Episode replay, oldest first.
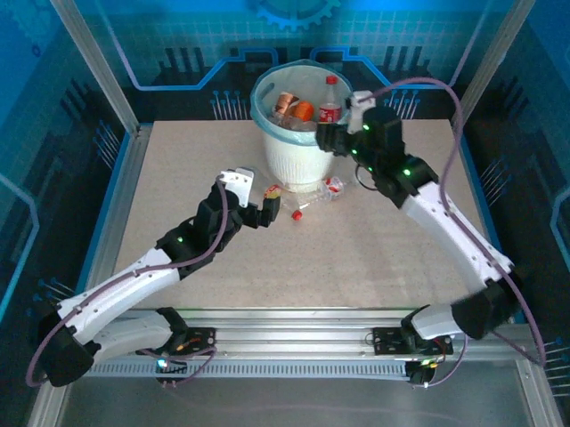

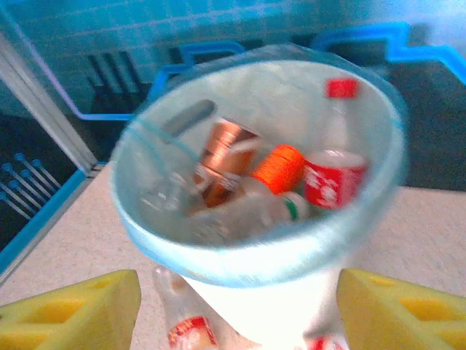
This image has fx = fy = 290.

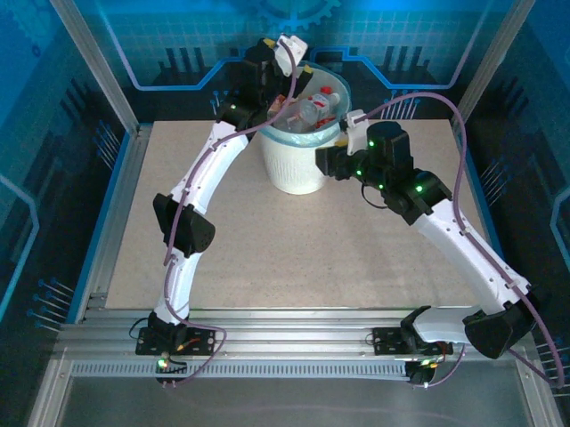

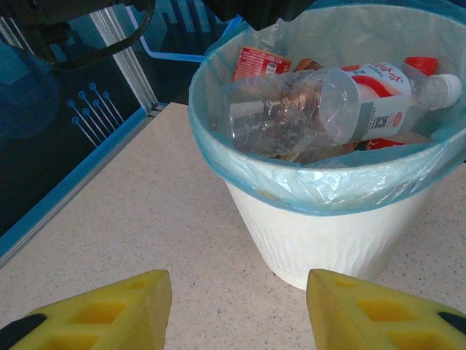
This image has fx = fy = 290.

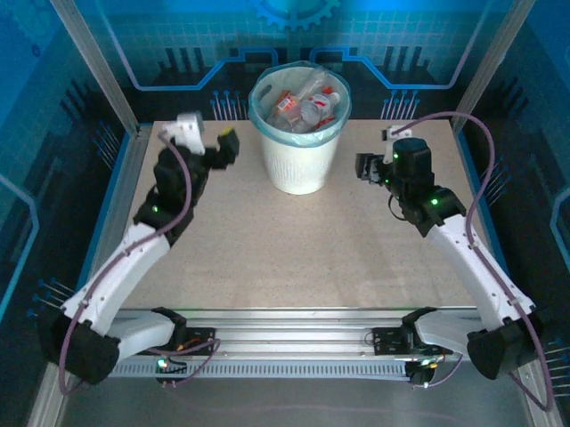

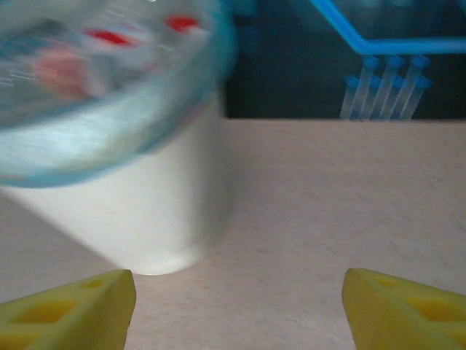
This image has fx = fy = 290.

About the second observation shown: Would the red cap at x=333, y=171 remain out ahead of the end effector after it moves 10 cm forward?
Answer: yep
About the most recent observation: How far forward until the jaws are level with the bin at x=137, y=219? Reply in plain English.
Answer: In the gripper's forward direction, the gap from the tips to the bin at x=137, y=219 measures 15.8 cm.
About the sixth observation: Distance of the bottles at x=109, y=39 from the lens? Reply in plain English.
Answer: The distance between the lens and the bottles at x=109, y=39 is 22.3 cm.
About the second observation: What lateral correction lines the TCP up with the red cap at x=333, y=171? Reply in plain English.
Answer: Laterally, the red cap at x=333, y=171 lies away from the gripper tips by 9.8 cm to the right.
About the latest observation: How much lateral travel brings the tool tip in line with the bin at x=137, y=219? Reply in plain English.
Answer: Lining my fingers up with the bin at x=137, y=219 takes a sideways move of 9.4 cm to the left.
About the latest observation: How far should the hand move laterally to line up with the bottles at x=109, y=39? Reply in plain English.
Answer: To line the gripper up with the bottles at x=109, y=39, it needs to move 10.1 cm to the left.
